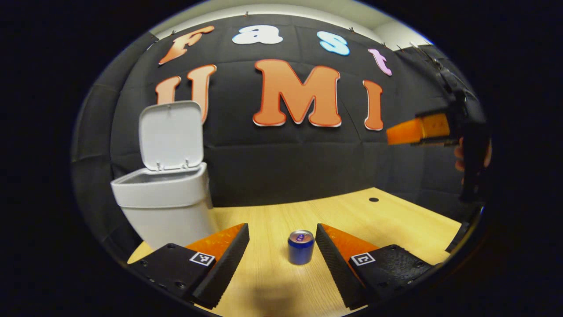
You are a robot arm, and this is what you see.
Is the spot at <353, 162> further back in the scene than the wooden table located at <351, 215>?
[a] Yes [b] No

a

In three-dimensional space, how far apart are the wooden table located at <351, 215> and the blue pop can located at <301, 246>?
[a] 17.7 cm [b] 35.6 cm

b

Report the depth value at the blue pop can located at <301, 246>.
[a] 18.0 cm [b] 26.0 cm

b

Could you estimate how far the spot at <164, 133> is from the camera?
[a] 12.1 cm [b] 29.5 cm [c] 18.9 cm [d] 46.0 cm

b

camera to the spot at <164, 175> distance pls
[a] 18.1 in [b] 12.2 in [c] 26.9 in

b

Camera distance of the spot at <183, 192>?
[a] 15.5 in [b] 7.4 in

b

